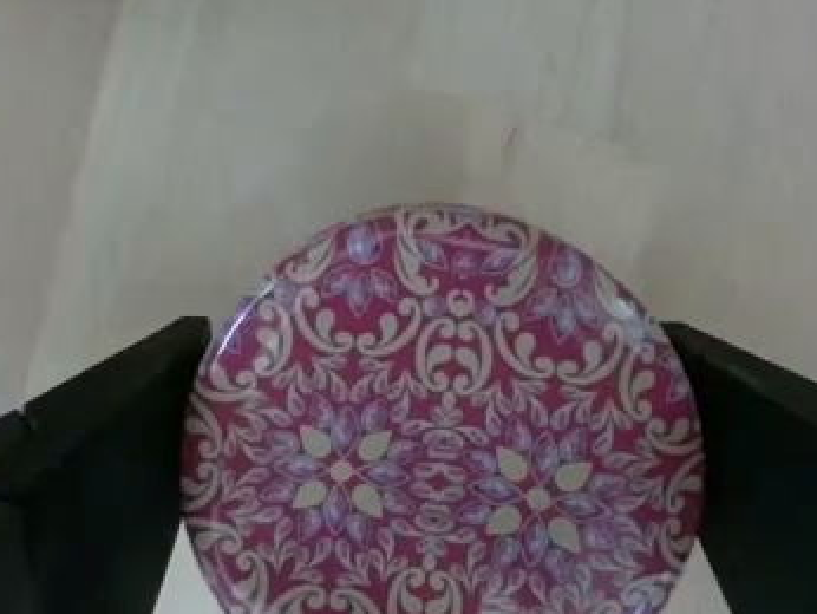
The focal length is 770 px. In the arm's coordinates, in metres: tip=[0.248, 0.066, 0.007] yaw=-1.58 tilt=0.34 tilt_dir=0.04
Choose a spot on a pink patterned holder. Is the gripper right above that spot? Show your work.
Pink patterned holder: at (438, 423)
Where the gripper would land: (427, 353)
Offset right in the image ≈ -0.001 m
Offset up in the image ≈ -0.003 m
Image right, in the arm's axes = (cos(yaw), sin(yaw)) = (cos(-1.58), sin(-1.58)) = (-0.009, -1.000)
Image up, in the arm's axes = (-sin(yaw), cos(yaw)) = (1.000, -0.009)
Move = offset right × image right + offset up × image up = -0.001 × (-0.009, -1.000) + (-0.003) × (1.000, -0.009) = (-0.003, 0.001) m
Target = tip + move = (0.248, 0.066) + (-0.003, 0.001) = (0.245, 0.067) m
Distance to move = √((-0.003)² + 0.001²) = 0.003 m
Lined up (within 0.02 m)? 0.003 < 0.02, so yes
